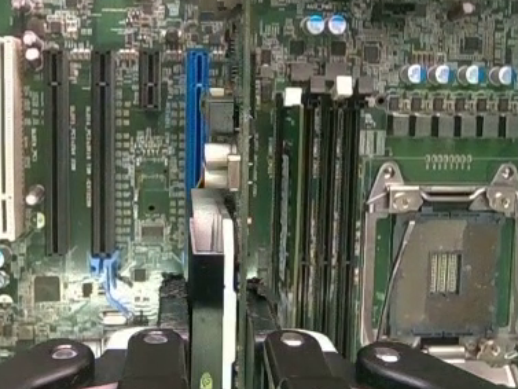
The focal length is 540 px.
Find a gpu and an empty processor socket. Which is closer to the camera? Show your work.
Gpu: pixel (210, 272), depth ≈ 12.7 cm
Empty processor socket: pixel (444, 272), depth ≈ 24.9 cm
Comparison: 12.7 < 24.9
Answer: gpu
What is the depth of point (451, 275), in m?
0.250
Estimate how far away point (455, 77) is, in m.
0.243
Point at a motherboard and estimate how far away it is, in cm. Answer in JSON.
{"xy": [149, 246], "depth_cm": 24.5}
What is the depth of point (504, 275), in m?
0.250
